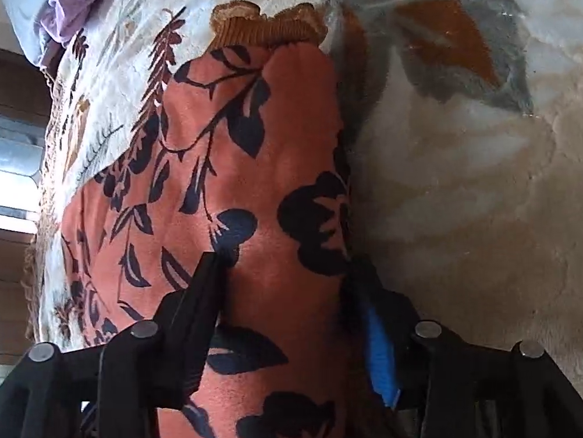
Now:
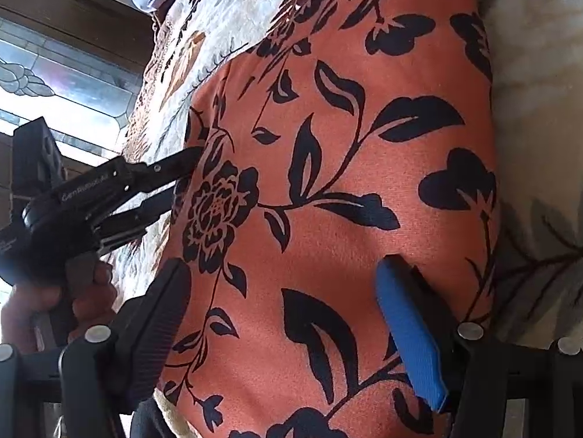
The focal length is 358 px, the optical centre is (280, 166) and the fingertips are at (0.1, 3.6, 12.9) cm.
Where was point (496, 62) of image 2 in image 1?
[368, 208]
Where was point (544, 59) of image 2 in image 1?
[436, 208]
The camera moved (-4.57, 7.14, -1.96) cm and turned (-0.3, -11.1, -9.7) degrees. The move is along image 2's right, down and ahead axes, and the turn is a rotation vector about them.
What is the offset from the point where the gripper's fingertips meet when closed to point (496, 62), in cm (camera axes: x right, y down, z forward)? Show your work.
Same point in image 1: (368, 208)
Lens distortion: too large to triangulate
Depth by eye ≈ 14.1 cm
Right of the camera ≈ 10.2 cm
Down from the camera ≈ -4.9 cm
Offset = (right, down, depth) − fingertips = (10.2, -4.9, 14.1) − (0.1, 3.6, 12.9) = (10.1, -8.5, 1.2) cm
Is that point where the fingertips would close? no
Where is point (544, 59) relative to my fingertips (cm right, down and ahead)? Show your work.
Same point in image 1: (436, 208)
Lens distortion: too large to triangulate
Depth by eye ≈ 12.0 cm
Right of the camera ≈ 11.5 cm
Down from the camera ≈ -4.7 cm
Offset = (right, down, depth) − fingertips = (11.5, -4.7, 12.0) − (0.1, 3.6, 12.9) = (11.4, -8.3, -0.9) cm
Is that point where the fingertips would close? no
